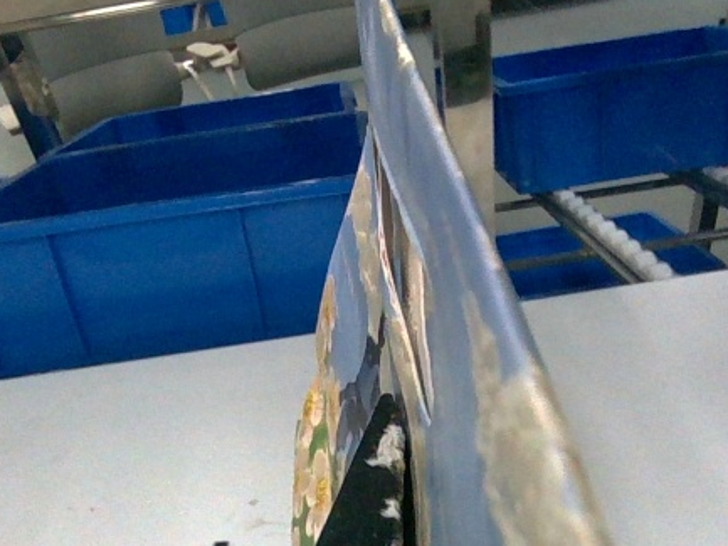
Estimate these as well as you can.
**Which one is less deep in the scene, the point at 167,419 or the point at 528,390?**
point at 528,390

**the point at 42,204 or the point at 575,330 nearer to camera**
point at 575,330

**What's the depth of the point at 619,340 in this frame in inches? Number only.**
22.6

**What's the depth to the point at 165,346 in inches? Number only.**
27.6

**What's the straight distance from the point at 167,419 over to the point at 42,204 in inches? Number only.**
18.7

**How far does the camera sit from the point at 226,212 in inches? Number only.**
25.1

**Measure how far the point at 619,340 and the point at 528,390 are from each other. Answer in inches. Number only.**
21.8

